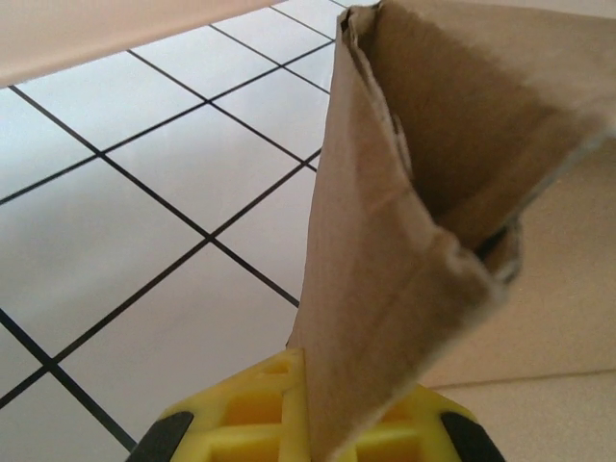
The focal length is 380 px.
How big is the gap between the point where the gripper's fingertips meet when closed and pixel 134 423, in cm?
11.1

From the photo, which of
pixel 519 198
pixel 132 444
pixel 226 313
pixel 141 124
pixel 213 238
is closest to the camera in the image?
pixel 519 198

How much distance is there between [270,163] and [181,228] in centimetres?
8.7

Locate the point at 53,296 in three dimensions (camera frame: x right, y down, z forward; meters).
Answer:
(-0.126, 0.032, 0.187)

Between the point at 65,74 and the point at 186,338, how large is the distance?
24.4 centimetres

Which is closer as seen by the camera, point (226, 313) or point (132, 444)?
point (132, 444)

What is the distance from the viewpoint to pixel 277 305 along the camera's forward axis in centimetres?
21.0

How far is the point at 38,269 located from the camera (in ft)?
0.64

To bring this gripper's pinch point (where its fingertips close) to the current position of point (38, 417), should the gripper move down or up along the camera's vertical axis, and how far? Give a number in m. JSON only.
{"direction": "down", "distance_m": 0.042}

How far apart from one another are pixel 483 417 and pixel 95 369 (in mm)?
184

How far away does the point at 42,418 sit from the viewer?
156mm

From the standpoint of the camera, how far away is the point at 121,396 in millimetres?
167

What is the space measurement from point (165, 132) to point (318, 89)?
15.4 centimetres

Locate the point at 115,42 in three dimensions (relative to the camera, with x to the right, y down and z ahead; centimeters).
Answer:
(-17.1, -17.2, 34.0)

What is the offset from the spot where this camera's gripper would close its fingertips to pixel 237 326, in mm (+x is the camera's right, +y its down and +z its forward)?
(-37, 14, 104)

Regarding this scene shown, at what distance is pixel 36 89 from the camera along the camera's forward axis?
278mm

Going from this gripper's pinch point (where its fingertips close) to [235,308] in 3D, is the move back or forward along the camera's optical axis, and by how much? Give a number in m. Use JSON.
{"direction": "forward", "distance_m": 0.110}

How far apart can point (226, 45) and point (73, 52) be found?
5.31 inches

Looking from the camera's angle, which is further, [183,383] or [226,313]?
[226,313]

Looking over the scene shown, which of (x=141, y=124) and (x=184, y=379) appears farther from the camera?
(x=141, y=124)

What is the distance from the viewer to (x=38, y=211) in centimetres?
21.6

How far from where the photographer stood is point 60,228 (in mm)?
212

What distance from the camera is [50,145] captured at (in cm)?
24.8

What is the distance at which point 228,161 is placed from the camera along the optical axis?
10.77 inches

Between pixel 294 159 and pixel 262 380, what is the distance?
23.1cm

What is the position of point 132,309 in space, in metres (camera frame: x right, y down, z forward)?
(-0.088, 0.039, 0.192)

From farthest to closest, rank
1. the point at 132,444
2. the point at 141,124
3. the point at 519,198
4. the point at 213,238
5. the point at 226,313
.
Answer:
the point at 141,124, the point at 213,238, the point at 226,313, the point at 132,444, the point at 519,198
